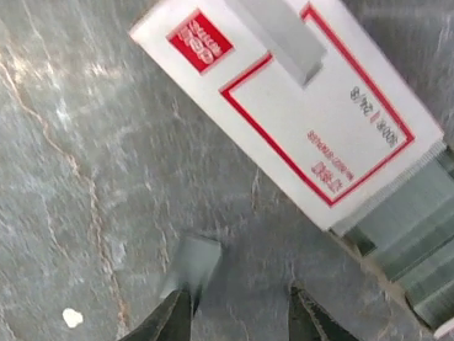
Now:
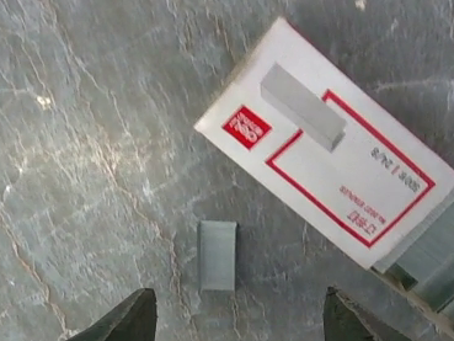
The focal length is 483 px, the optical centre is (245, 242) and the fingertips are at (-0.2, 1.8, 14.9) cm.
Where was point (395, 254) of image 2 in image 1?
[357, 216]
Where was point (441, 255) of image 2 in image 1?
[405, 220]
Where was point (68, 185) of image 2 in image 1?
out of view
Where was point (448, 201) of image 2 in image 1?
[424, 160]
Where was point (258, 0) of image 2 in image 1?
out of view
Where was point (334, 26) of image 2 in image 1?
out of view
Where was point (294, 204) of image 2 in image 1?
[250, 149]
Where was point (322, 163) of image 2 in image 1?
[291, 100]
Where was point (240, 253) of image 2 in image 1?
[176, 200]
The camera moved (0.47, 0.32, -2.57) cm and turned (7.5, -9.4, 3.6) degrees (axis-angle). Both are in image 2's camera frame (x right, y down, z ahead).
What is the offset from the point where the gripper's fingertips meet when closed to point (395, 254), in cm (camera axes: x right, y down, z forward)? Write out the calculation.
In image 1: (357, 216)
Lens distortion: small
Without the rotation = (357, 216) rotated by (-7.5, 9.4, -3.6) degrees = (445, 270)
Shift in x = 445 - 395 = 50 px
Pixels from centre = 445 - 245 = 200 px
Depth = (focal length * move right - pixels from centre * move ahead) / shift = (483 * 0.47 - 200 * (-2.57)) / 50 = (227.01 - (-514)) / 50 = 741.01 / 50 = 14.8 cm
Right of the camera = (x - centre x) * depth / focal length = (395 - 245) * 14.8 / 483 = 4.6 cm
Down from the camera = (y - centre y) * depth / focal length = (254 - 242) * 14.8 / 483 = 0.4 cm
Offset = (right, down, depth) - fingertips = (4.6, 0.4, 14.8) - (-0.2, 1.8, 14.9) = (4.8, -1.4, -0.1) cm
Would closing now pinch that exact spot? maybe
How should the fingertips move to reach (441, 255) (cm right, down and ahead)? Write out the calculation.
In image 1: (405, 220)
Lens distortion: small
Without the rotation = (405, 220) rotated by (-7.5, 9.4, -3.6) degrees = (499, 271)
Shift in x = 499 - 441 = 58 px
Pixels from centre = 499 - 245 = 254 px
Depth = (focal length * move right - pixels from centre * move ahead) / shift = (483 * 0.47 - 254 * (-2.57)) / 58 = (227.01 - (-652.78)) / 58 = 879.79 / 58 = 15.2 cm
Right of the camera = (x - centre x) * depth / focal length = (441 - 245) * 15.2 / 483 = 6.2 cm
Down from the camera = (y - centre y) * depth / focal length = (255 - 242) * 15.2 / 483 = 0.4 cm
Offset = (right, down, depth) - fingertips = (6.2, 0.4, 15.2) - (-0.2, 1.8, 14.9) = (6.4, -1.4, 0.3) cm
Would closing now pinch that exact spot? no
